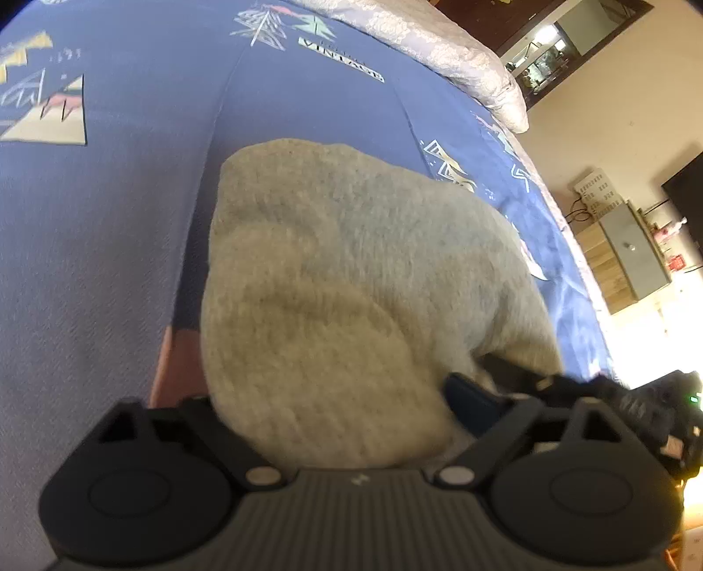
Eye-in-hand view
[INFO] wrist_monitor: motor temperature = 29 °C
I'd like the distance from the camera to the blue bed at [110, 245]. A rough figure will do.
That's 5 inches.
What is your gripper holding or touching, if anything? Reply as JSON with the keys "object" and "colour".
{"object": "cloth", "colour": "grey"}
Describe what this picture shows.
A crumpled grey cloth is at a black gripper above a bed with a blue printed cover, with a pale wall and some furniture off to the right.
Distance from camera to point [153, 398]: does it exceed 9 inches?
no
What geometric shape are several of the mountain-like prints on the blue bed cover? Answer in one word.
Triangles
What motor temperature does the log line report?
The log line reports a motor temperature of 29 °C.
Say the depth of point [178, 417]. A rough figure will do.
3 inches from the camera.
